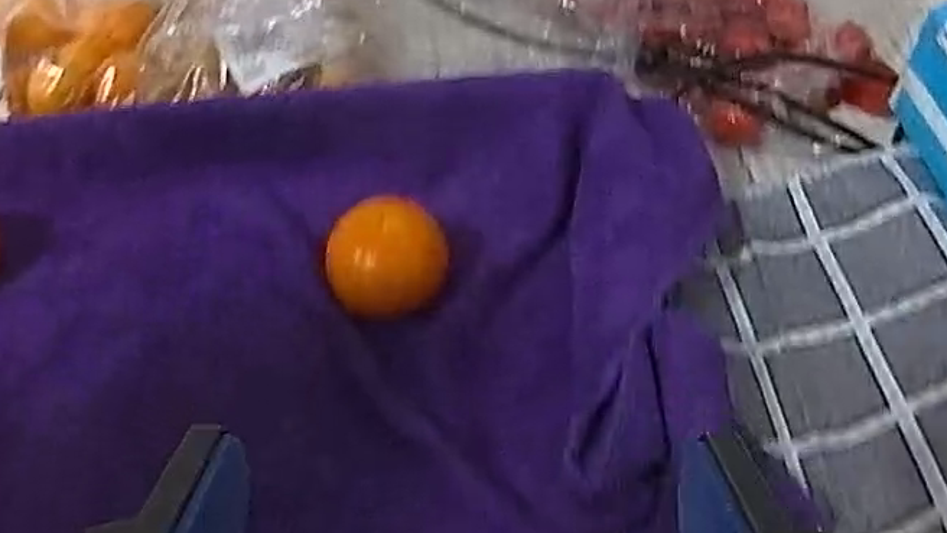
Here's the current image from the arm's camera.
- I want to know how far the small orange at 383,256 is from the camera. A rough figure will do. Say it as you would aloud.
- Twenty-eight centimetres.
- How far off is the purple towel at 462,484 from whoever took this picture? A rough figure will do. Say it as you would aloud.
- Twenty-five centimetres.
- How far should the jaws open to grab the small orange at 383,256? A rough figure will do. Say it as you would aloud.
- Four centimetres.
